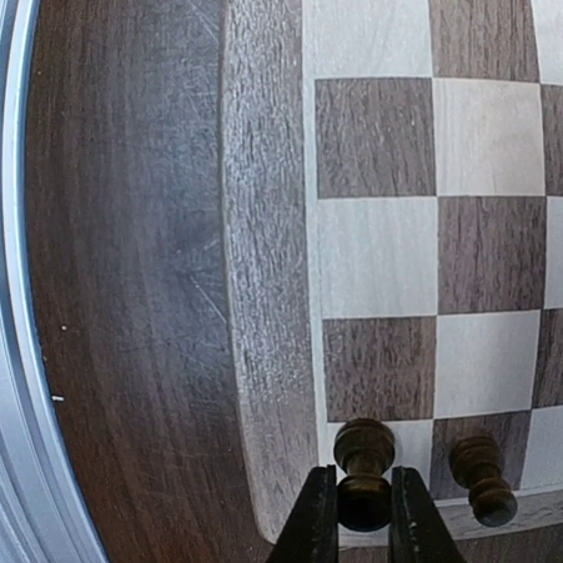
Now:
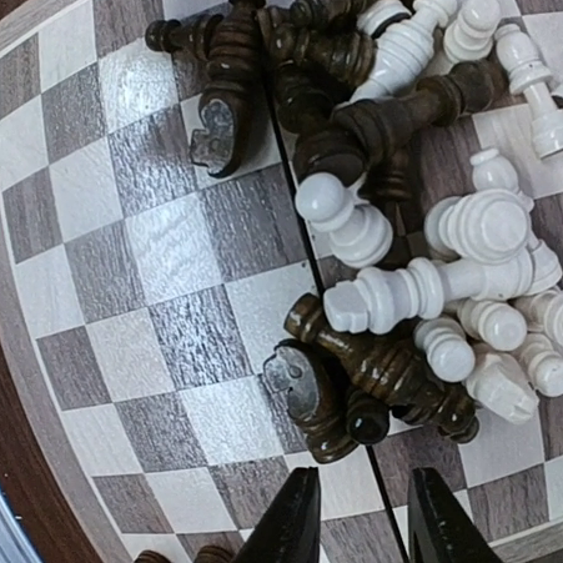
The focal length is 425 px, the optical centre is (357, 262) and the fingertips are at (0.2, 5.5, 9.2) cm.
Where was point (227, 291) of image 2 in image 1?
out of view
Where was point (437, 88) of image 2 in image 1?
out of view
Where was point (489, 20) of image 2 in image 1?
out of view
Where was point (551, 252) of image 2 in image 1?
out of view
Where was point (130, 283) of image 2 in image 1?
[521, 52]
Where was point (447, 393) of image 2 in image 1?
out of view
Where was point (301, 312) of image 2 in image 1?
out of view
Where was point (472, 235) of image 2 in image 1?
out of view
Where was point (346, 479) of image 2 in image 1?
out of view
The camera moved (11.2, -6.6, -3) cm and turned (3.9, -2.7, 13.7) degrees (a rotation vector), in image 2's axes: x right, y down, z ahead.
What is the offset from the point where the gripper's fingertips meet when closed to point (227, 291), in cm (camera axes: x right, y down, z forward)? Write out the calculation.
Match in image 1: out of view, so can't triangulate
Estimated depth ≈ 12.8 cm
Right of the camera = (x − centre x) × depth ÷ focal length = (227 − 357) × 12.8 ÷ 425 = -3.9 cm
Down from the camera = (y − centre y) × depth ÷ focal length = (291 − 262) × 12.8 ÷ 425 = 0.9 cm
From the fingertips = (right, down, depth) − fingertips = (-3.9, 0.9, 12.8) − (0.2, 5.5, 9.2) = (-4.1, -4.6, 3.6) cm
Between the fingers? no
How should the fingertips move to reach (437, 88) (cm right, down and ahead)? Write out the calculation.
Match in image 1: out of view, so can't triangulate
Estimated depth ≈ 10.5 cm
Right of the camera ≈ 2.1 cm
Down from the camera ≈ -4.6 cm
From the fingertips = (right, down, depth) − fingertips = (2.1, -4.6, 10.5) − (0.2, 5.5, 9.2) = (1.9, -10.1, 1.3) cm
Between the fingers? no
